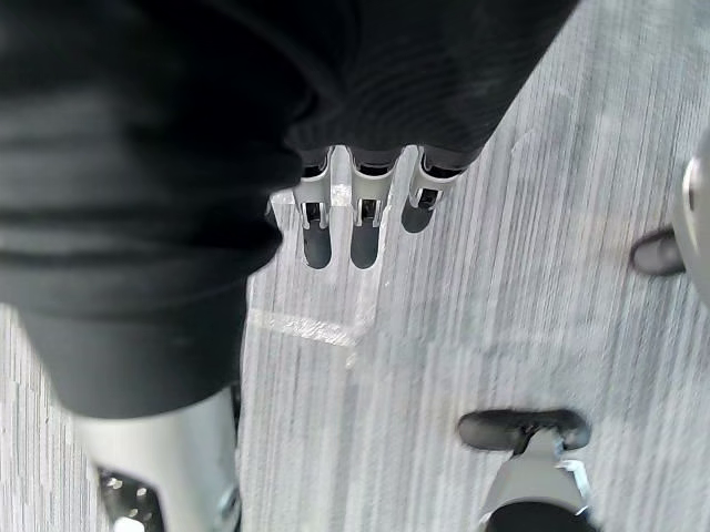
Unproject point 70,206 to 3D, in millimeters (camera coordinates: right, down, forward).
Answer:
(-36, -9, 43)

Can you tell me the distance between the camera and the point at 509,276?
528mm

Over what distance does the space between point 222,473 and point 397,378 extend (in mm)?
551

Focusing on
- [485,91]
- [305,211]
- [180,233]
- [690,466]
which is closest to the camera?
[180,233]

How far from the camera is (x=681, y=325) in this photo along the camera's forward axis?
45.8 cm

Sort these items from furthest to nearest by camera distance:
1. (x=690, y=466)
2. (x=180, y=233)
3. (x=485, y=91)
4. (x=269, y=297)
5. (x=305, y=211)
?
(x=269, y=297)
(x=690, y=466)
(x=305, y=211)
(x=485, y=91)
(x=180, y=233)

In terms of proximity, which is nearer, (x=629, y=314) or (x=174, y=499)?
(x=174, y=499)

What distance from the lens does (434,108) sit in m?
0.07

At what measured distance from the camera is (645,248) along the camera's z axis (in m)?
0.47

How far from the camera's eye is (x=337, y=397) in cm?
64.0

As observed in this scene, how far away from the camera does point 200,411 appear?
61 mm

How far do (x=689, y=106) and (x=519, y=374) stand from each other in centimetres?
44.2

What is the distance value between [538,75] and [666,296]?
376 millimetres

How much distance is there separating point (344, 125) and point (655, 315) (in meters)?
0.60

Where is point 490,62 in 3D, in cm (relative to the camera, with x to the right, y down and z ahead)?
(2.8, -4.1, 6.4)

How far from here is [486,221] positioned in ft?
1.77

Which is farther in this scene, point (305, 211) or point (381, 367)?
point (381, 367)

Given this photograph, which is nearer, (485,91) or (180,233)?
(180,233)

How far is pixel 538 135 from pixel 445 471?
561 millimetres

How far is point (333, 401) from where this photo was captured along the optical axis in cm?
64.4

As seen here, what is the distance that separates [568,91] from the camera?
1.650 ft

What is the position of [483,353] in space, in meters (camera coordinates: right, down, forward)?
(0.222, 0.121, 0.540)

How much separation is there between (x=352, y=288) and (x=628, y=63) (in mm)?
536
